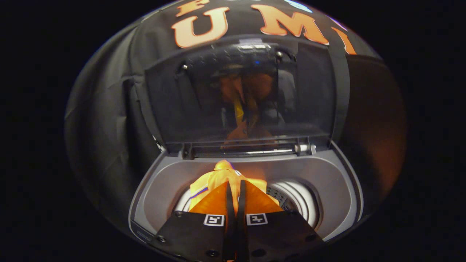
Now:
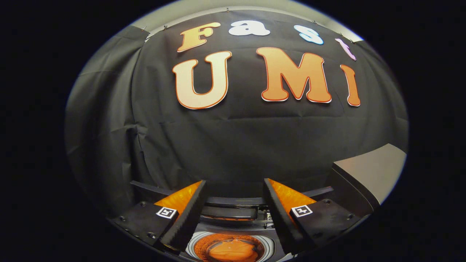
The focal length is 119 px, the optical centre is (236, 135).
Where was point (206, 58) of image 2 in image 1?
[205, 13]
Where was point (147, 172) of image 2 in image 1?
[143, 123]
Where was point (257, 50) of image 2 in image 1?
[252, 5]
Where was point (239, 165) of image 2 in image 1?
hidden
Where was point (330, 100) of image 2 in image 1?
[328, 43]
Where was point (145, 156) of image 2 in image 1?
[141, 105]
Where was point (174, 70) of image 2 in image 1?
[173, 27]
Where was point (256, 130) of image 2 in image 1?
hidden
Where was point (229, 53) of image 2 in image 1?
[227, 8]
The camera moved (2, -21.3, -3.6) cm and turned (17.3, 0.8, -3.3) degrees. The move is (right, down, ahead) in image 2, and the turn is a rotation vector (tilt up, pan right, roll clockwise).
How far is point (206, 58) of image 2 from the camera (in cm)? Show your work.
Match in image 1: (205, 13)
Lens distortion: too large to triangulate
Estimated depth ≈ 47.3 cm
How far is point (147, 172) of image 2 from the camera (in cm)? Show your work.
Match in image 1: (143, 123)
Lens distortion: too large to triangulate
Estimated depth ≈ 55.9 cm
